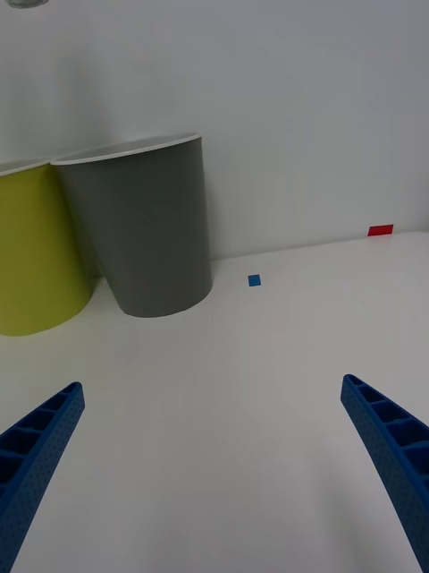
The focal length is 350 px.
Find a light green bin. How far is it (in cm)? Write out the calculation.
Location: (37, 251)
Edges: (49, 164), (49, 329)
Size in pixels = 329 - 164 = 165 px
True size ≈ 25.6 cm
Depth = focal length * true size / size in pixels = 350 * 25.6 / 165 = 54.3 cm
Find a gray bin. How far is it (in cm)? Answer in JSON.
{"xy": [144, 233], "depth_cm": 46.3}
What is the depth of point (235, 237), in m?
0.655
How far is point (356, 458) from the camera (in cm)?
27.3
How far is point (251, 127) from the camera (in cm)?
55.5
